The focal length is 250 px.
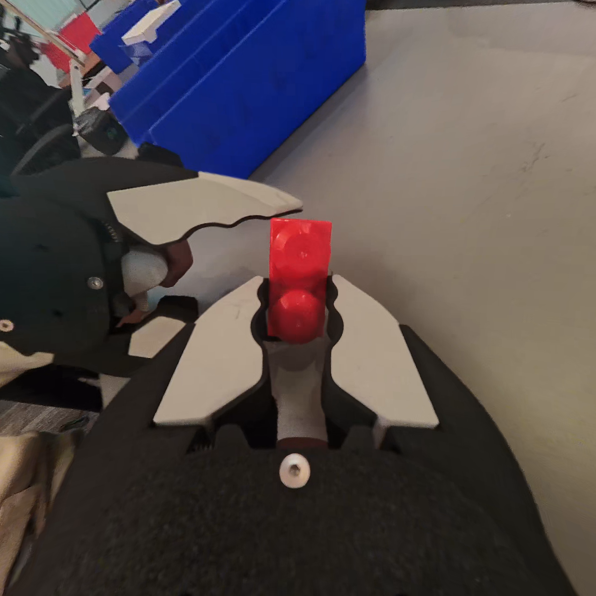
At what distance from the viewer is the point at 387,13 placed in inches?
13.88

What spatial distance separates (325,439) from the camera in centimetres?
15.7

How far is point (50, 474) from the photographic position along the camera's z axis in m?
0.245

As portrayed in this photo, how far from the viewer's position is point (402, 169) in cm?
22.5

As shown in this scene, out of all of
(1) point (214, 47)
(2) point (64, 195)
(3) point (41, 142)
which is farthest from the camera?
(3) point (41, 142)

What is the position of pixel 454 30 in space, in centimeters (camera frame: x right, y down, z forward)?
(17.5, -29.9, 28.0)

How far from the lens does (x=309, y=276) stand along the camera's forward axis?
0.116 m

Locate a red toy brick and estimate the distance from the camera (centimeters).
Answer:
[300,255], 11.1 centimeters

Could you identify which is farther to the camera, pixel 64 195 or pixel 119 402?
pixel 64 195

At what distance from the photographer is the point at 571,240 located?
0.151m

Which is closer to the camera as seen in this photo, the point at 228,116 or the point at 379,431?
the point at 379,431

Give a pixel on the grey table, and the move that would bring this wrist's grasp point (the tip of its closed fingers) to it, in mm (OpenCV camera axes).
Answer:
[451, 161], offset (129, -104, 65)

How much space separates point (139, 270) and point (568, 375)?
236 mm

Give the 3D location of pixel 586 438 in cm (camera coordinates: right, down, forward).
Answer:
(13.3, 6.5, 11.5)

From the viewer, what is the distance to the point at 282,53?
0.250m

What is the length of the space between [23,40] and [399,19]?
1740mm

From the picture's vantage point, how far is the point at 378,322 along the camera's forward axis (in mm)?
94

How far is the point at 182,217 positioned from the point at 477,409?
0.445 feet

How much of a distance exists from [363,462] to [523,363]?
138 mm
